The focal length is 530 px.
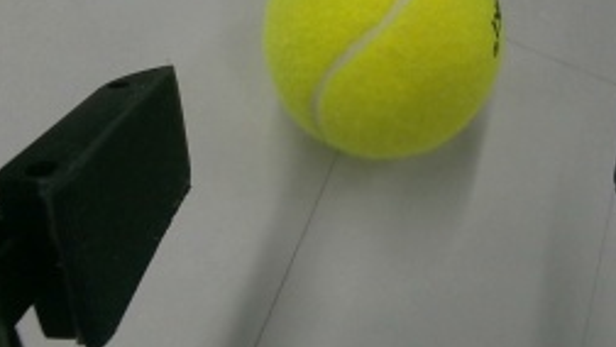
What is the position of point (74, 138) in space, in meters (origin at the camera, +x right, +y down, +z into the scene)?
(-0.032, -0.005, 0.078)

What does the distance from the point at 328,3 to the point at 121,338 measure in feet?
0.349

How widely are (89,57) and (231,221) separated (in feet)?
0.237

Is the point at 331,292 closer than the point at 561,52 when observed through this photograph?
Yes

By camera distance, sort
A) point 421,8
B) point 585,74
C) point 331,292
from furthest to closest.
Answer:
point 585,74
point 331,292
point 421,8

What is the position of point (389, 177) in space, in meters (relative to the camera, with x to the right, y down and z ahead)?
(0.027, 0.001, 0.171)

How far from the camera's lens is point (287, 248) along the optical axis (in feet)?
0.536

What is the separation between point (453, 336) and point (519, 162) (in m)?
0.062

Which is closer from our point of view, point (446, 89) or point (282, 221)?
point (446, 89)

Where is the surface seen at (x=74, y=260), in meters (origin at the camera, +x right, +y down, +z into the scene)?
(-0.030, 0.011, 0.072)

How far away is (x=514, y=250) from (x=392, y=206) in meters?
0.042

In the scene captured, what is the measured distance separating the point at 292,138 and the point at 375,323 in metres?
0.063

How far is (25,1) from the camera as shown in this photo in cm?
18.5

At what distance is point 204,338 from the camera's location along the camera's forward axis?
0.509 ft

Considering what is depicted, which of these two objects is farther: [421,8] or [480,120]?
[480,120]

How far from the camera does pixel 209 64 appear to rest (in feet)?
0.592

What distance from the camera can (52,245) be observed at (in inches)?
2.79

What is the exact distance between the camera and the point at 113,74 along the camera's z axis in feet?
0.584

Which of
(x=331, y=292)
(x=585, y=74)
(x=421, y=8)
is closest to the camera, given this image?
(x=421, y=8)

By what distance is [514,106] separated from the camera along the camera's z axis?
0.181 meters

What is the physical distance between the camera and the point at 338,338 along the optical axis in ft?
0.512

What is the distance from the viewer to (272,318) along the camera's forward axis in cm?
15.7
